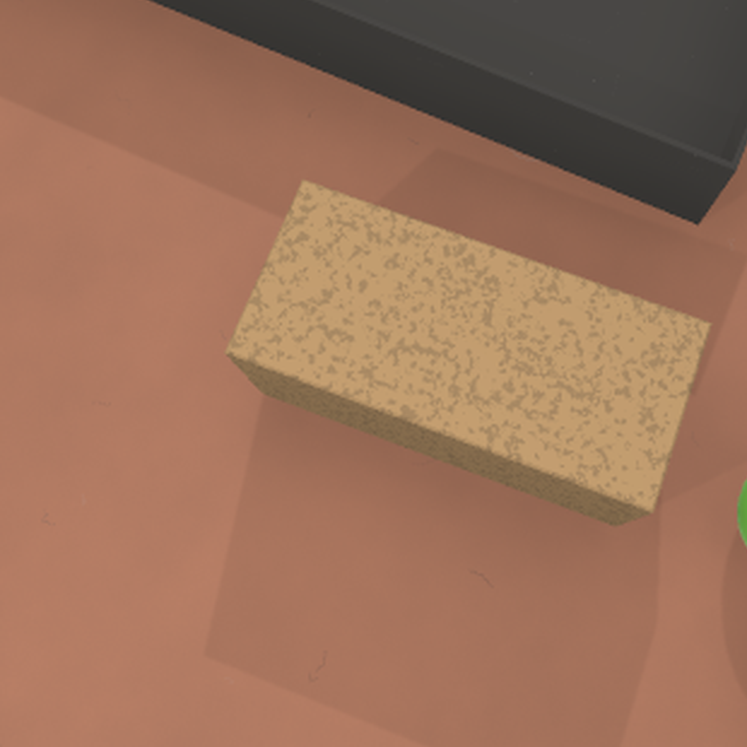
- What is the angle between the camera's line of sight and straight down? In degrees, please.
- 13°
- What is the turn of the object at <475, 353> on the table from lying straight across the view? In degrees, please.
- 22°
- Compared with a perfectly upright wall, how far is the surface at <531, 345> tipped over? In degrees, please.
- 90°
